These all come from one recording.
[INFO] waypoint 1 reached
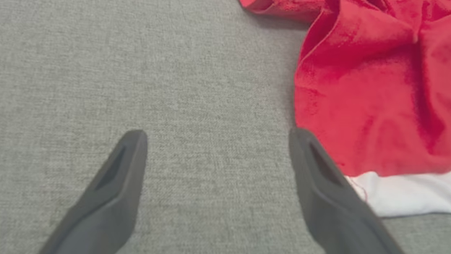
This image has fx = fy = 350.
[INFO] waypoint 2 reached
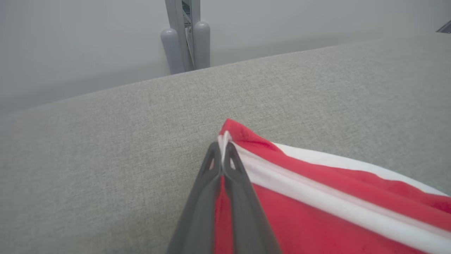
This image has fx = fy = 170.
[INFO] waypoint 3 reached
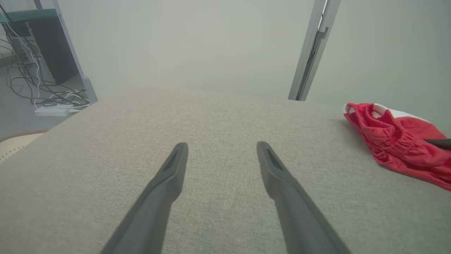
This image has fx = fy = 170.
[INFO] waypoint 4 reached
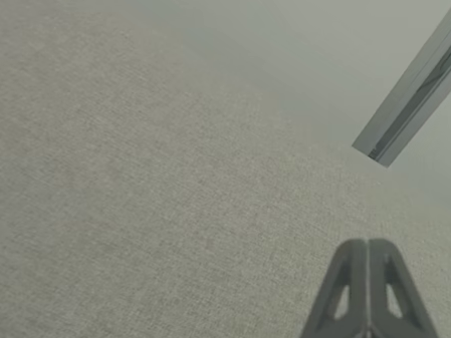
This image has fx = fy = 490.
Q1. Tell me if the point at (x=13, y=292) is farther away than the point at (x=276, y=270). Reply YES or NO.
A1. NO

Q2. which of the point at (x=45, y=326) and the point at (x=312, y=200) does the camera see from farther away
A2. That's the point at (x=312, y=200).

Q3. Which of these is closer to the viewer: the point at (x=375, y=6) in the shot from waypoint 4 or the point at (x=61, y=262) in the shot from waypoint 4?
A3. The point at (x=61, y=262) in the shot from waypoint 4 is closest.

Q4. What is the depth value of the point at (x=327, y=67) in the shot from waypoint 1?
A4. The depth is 199 millimeters.

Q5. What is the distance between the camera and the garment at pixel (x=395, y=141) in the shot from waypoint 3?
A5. Maybe 206 millimeters.

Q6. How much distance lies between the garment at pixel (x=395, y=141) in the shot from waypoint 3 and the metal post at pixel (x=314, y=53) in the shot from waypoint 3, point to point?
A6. It comes to 470 millimeters.

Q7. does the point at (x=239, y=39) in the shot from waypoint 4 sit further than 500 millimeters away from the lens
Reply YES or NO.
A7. YES

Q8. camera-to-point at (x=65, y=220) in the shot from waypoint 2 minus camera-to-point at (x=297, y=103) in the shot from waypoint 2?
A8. Looks like -65 millimeters.

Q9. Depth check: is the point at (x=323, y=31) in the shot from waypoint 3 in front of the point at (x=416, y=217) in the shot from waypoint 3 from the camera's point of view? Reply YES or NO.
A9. NO

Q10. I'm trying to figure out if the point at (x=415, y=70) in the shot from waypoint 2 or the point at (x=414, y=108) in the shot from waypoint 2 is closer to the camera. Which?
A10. Pretty sure it's the point at (x=414, y=108) in the shot from waypoint 2.

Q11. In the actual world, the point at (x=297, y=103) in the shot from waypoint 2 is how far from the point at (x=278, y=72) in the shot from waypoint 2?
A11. Straight line: 49 millimeters.

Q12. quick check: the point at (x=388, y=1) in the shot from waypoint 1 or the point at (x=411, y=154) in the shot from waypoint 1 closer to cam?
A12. The point at (x=411, y=154) in the shot from waypoint 1 is nearer the lens.

